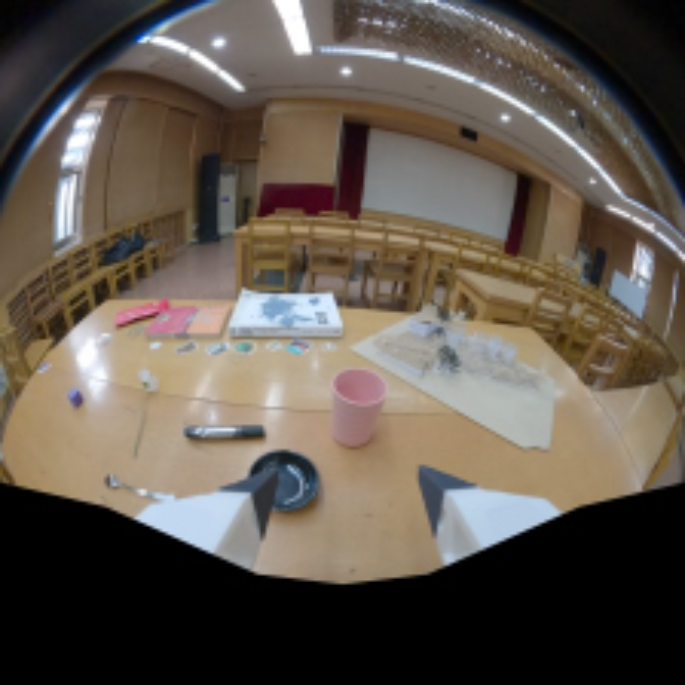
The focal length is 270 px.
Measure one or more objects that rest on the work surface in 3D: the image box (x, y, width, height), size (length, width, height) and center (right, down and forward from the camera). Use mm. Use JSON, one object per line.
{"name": "black round dish", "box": [251, 450, 67, 61], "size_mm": [87, 73, 25], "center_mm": [-75, 184, 321]}
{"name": "black marker", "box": [183, 425, 83, 15], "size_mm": [129, 15, 20], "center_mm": [-185, 144, 370]}
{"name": "pink cup", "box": [333, 370, 55, 76], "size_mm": [80, 77, 102], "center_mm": [24, 103, 398]}

